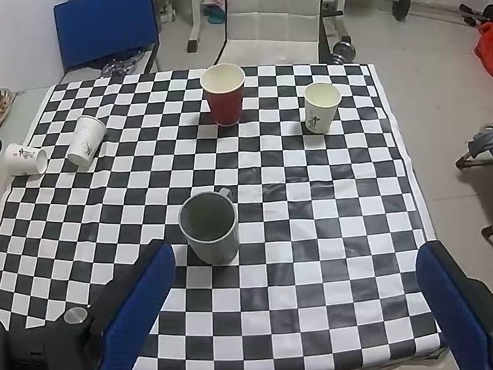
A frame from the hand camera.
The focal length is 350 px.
Does a push to the right in the image carry the white paper cup at column 320, row 98 away from or toward the gray mug?
Away from.
If I'm facing the camera, should I look to my right or left of the white paper cup at column 320, row 98 to find the red cup at column 224, row 80?
Right.
If the image is covered over from the bottom upward, is the gray mug hidden before the red cup at column 224, row 80?
Yes.
If you index the photo as a matrix with rows counted from the top, does the white paper cup at column 320, row 98 sit in a later row than the gray mug?
No.
